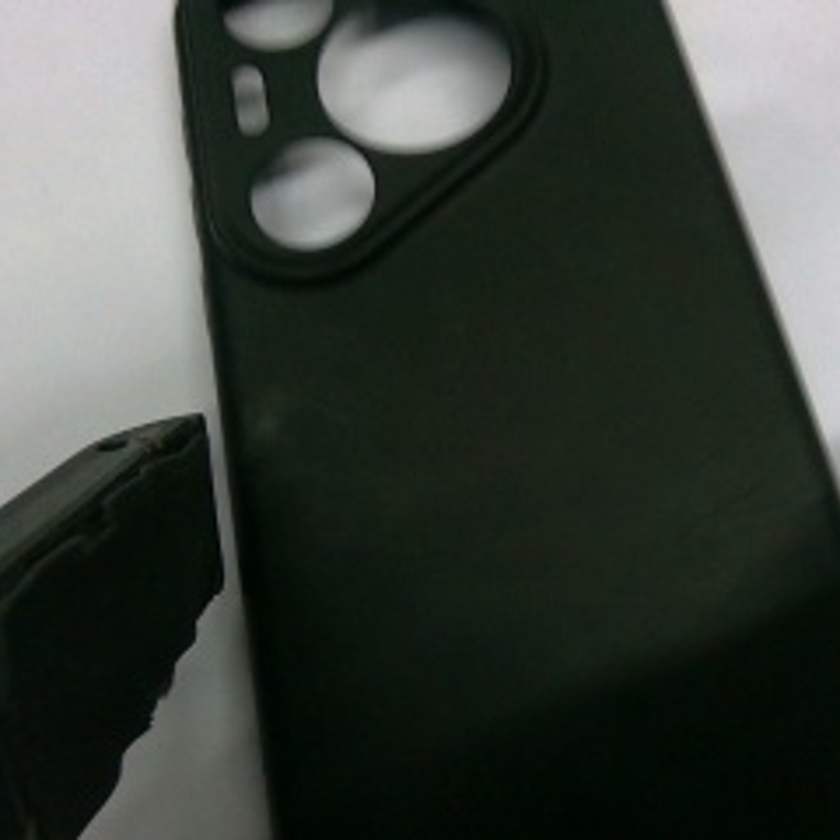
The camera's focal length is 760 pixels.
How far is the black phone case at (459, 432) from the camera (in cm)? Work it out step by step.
Actual span: about 7.4 cm
Edge pixels: (230, 461), (799, 391)
Span in the image = sqrt((799 - 230)^2 + (461 - 391)^2) = 573 px
Depth = focal length * actual span / span in the image = 760 * 7.4 / 573 = 9.8 cm
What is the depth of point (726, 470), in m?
0.097
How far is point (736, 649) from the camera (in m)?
0.092
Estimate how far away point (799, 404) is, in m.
0.100
